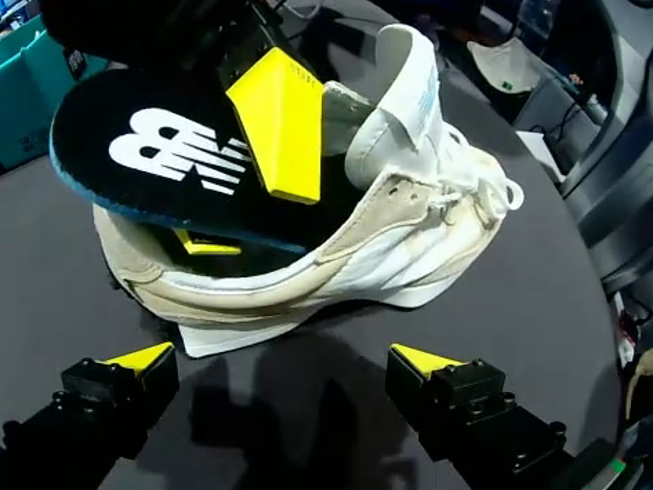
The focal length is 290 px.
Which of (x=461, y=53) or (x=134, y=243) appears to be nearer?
(x=134, y=243)

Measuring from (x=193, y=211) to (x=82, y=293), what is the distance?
19.4 centimetres

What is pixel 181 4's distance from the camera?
0.08 metres

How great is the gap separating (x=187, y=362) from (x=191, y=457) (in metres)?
0.07

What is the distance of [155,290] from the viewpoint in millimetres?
100

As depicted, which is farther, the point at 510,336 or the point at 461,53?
the point at 461,53

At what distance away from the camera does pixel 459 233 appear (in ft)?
0.55

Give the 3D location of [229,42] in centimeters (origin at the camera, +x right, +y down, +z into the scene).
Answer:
(-3.6, -8.0, 9.0)

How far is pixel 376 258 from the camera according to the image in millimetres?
127

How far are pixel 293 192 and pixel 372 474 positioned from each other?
18.2 cm

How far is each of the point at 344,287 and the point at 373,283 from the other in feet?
0.06

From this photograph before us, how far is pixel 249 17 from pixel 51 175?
0.30 metres

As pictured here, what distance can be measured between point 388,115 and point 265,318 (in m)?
0.11

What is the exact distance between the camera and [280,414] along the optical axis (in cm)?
15.8

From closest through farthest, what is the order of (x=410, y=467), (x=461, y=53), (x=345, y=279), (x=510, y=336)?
(x=345, y=279) < (x=410, y=467) < (x=510, y=336) < (x=461, y=53)

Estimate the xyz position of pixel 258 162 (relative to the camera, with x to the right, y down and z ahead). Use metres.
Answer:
(-0.018, -0.022, 0.075)

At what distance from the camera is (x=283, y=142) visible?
7.6cm

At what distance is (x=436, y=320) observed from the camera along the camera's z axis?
20.2 centimetres

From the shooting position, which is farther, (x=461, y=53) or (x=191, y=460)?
(x=461, y=53)

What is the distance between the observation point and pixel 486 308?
0.21 meters

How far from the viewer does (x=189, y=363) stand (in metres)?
0.16

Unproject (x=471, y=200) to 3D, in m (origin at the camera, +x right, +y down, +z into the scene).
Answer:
(0.093, -0.027, 0.168)

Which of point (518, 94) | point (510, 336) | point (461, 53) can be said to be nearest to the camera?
point (510, 336)
